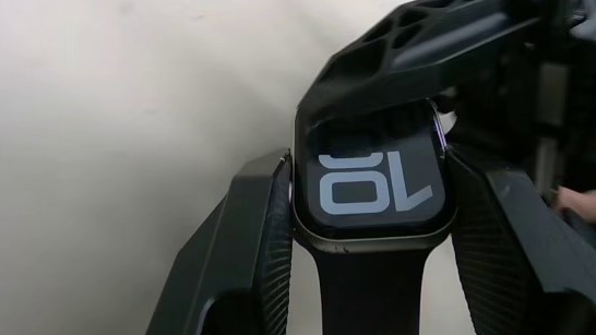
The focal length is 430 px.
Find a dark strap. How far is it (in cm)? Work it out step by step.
Pixel: (370, 291)
Opposite edges: (322, 316), (418, 316)
Apparent size = 418 - 322 = 96 px
Physical size: about 2.0 cm
Distance from the camera = focal length * physical size / apparent size = 430 * 2.0 / 96 = 9.0 cm
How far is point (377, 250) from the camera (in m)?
0.084
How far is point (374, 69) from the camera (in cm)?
9.9
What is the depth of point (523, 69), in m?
0.119
